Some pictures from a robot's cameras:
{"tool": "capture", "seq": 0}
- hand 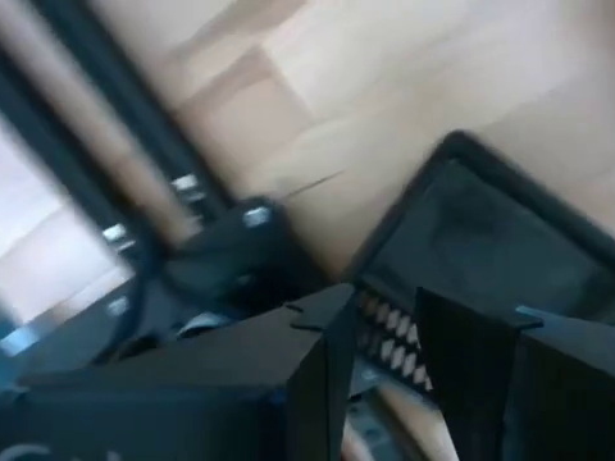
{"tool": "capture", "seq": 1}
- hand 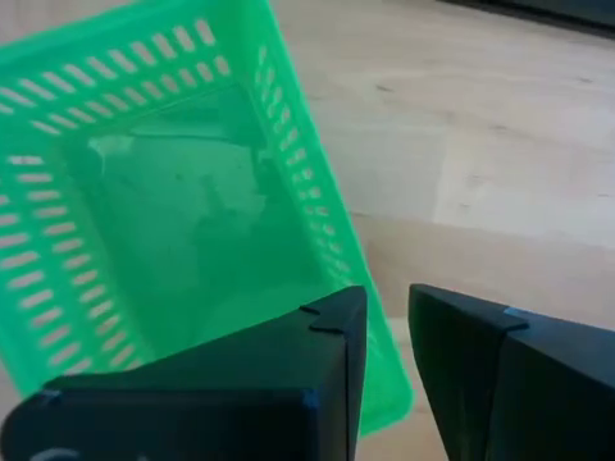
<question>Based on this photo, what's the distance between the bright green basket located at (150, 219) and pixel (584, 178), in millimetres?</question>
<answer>186 millimeters</answer>
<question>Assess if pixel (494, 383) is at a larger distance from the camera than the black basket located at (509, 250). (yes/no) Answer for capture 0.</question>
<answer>no</answer>
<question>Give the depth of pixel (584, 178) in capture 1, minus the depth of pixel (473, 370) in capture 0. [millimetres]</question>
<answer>110 millimeters</answer>
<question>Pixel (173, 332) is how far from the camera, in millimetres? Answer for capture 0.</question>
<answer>211 millimeters</answer>
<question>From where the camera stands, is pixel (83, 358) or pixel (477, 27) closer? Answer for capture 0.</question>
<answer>pixel (477, 27)</answer>
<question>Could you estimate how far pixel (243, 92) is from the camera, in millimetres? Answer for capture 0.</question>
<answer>216 millimeters</answer>
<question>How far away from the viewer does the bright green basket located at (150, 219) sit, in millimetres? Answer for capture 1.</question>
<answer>169 millimeters</answer>
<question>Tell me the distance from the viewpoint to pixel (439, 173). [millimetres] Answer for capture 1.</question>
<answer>172 millimeters</answer>
